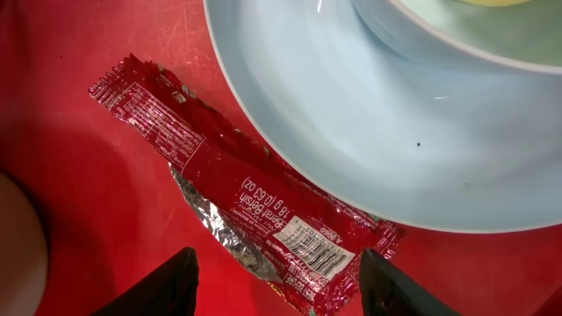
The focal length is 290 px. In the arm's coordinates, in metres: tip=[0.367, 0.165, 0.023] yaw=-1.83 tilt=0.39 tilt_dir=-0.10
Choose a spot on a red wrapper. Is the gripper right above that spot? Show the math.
Red wrapper: pixel (309, 232)
Where the gripper would land: (281, 242)
Offset right in the image ≈ 0.011 m
Offset up in the image ≈ 0.005 m
Image right, in the arm's axes = (cos(yaw), sin(yaw)) = (cos(-1.83), sin(-1.83)) = (-0.256, -0.967)
Image up, in the arm's axes = (-sin(yaw), cos(yaw)) = (0.967, -0.256)
Move = offset right * image right + offset up * image up = 0.011 * (-0.256, -0.967) + 0.005 * (0.967, -0.256) = (0.002, -0.012) m
New position = tip + move = (0.367, 0.165) + (0.002, -0.012) = (0.369, 0.153) m
Distance to move = sqrt(0.002^2 + (-0.012)^2) = 0.012 m
Lined up (within 0.02 m)? 0.012 < 0.02, so yes
